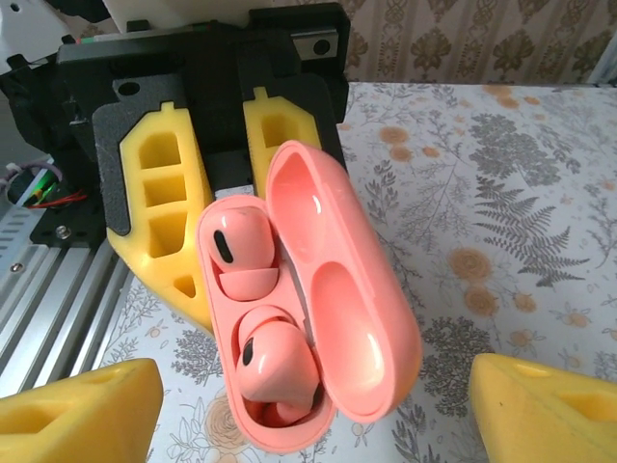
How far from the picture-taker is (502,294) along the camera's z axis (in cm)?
34.2

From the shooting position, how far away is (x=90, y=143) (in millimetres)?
135

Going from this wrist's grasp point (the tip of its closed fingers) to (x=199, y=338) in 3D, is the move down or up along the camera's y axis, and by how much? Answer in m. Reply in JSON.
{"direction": "down", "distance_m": 0.054}

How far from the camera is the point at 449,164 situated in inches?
18.28

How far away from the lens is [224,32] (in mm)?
120

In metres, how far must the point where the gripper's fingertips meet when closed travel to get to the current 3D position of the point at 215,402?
0.220

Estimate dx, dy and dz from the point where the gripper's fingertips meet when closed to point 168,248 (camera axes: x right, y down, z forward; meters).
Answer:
(-0.040, -0.031, 0.009)

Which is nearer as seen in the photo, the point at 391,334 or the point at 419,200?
the point at 391,334

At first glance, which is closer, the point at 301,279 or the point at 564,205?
the point at 301,279

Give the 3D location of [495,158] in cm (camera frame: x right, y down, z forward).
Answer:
(23.2, -9.1, 47.2)

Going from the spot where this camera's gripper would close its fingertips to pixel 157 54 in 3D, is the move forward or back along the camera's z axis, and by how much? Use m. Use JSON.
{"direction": "forward", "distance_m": 0.022}

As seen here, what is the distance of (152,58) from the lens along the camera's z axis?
115 millimetres

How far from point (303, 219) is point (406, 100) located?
536mm

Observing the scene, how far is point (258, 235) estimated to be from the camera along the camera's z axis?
8.3 centimetres

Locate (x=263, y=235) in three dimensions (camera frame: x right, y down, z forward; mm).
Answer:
(-11, 1, 84)

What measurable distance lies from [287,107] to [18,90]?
0.326 meters

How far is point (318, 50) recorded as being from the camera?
13.5cm

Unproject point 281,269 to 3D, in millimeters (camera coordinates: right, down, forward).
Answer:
(-7, 9, 88)

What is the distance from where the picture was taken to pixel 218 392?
11.21 inches

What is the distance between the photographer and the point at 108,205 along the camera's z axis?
0.318ft

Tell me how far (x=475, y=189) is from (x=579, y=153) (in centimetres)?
17.0

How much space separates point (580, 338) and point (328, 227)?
1.116 ft

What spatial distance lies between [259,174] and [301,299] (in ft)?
0.136

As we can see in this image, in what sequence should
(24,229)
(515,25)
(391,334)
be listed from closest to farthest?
(391,334), (24,229), (515,25)

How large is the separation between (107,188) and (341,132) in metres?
0.439

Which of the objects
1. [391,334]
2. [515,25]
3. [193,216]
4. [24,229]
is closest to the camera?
[391,334]

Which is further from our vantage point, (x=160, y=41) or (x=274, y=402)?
(x=160, y=41)
